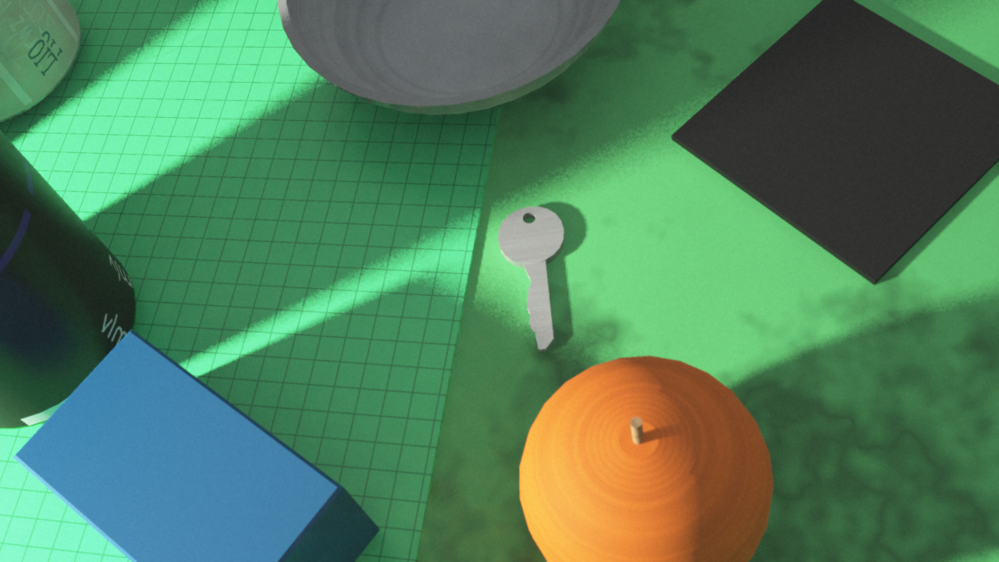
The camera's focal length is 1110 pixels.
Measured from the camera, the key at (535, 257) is 33.6 cm away.
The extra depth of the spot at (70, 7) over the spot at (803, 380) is 10.3 cm.
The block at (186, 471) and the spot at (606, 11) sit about 18.1 cm from each other.
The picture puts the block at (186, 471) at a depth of 28.0 cm.
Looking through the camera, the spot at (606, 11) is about 33.8 cm away.
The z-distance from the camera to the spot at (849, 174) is 33.3 cm.
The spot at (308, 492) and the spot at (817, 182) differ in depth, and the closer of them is the spot at (308, 492).
